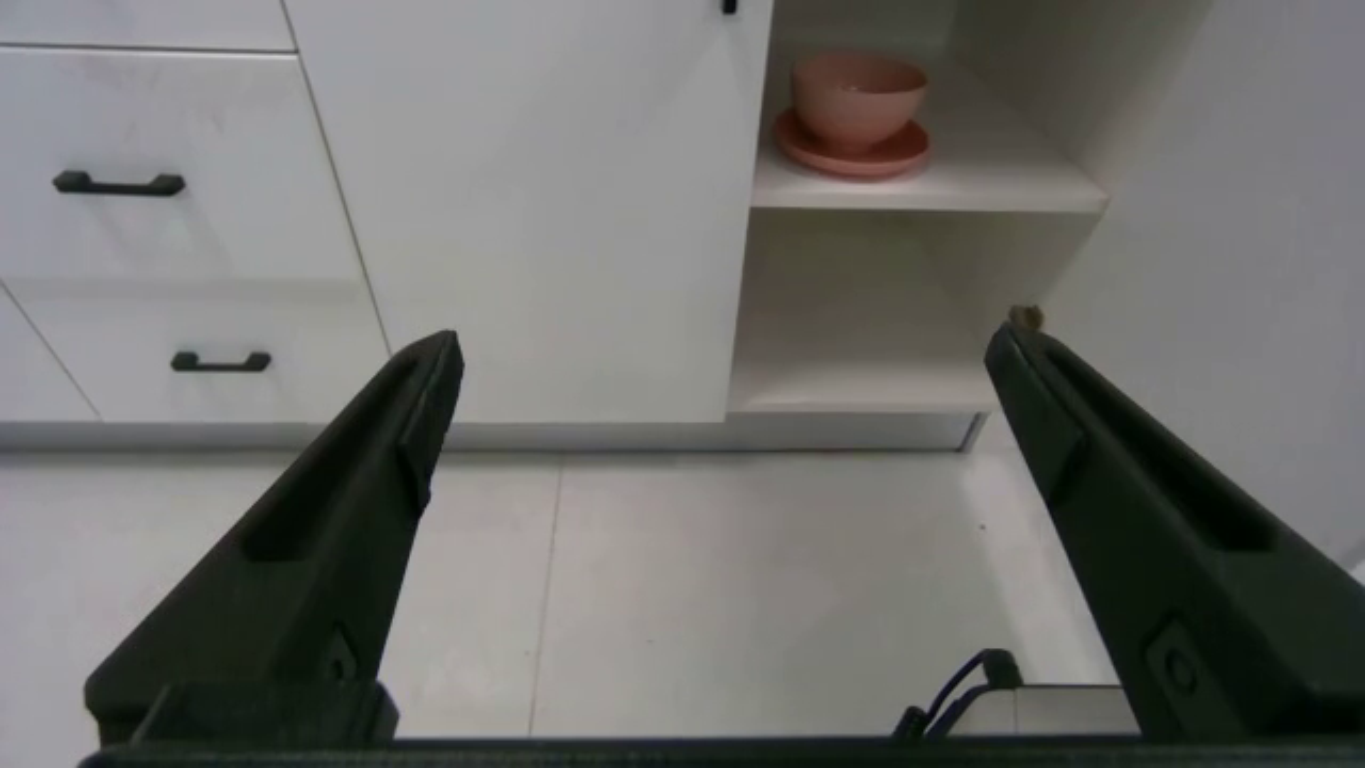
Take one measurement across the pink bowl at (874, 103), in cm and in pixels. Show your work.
Real span ≈ 12.8 cm
Edge pixels: (794, 103), (920, 103)
Span in pixels = 920 - 794 = 126 px
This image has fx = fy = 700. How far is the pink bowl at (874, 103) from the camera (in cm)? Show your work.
Distance = focal length * real span / span in pixels = 700 * 12.8 / 126 = 71.1 cm
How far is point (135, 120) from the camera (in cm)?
60.4
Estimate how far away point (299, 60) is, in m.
0.576
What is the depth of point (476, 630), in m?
0.773
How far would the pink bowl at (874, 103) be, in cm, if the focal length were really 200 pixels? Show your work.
Distance = focal length * real span / span in pixels = 200 * 12.8 / 126 = 20.3 cm
